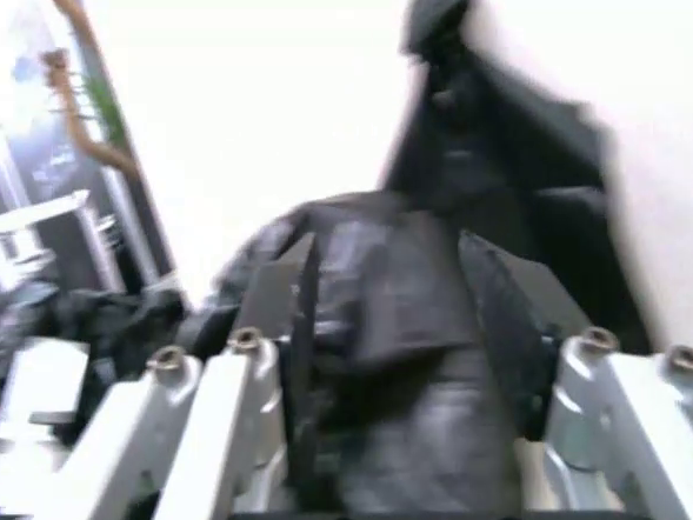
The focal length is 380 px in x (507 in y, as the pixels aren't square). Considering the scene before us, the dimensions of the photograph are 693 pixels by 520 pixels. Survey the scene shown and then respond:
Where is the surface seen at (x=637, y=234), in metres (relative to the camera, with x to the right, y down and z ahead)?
(0.276, -0.018, 0.355)

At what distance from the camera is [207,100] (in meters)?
0.619

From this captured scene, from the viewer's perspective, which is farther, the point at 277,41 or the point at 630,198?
the point at 277,41

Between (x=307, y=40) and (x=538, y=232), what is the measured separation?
13.21 inches

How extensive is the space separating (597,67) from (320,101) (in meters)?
0.313

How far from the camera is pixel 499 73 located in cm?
35.5

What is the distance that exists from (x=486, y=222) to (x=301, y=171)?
26.7cm

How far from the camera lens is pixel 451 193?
1.382 feet

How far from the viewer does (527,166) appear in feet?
1.129

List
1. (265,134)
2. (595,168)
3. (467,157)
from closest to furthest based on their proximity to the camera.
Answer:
(595,168), (467,157), (265,134)

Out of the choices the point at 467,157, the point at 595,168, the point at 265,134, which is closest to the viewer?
the point at 595,168

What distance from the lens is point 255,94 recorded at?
0.564 m

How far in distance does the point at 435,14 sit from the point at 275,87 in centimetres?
25.9

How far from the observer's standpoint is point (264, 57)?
1.773 feet

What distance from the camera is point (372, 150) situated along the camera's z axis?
1.588ft

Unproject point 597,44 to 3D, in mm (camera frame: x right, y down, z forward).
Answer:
(227, -147, 338)

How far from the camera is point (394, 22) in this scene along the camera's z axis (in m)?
0.433

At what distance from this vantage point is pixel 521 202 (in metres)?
0.360

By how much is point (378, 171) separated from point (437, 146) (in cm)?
9.2

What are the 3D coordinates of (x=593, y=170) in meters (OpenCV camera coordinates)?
(0.195, -0.053, 0.296)

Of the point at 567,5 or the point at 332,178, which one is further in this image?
the point at 332,178

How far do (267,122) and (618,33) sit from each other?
1.400 feet
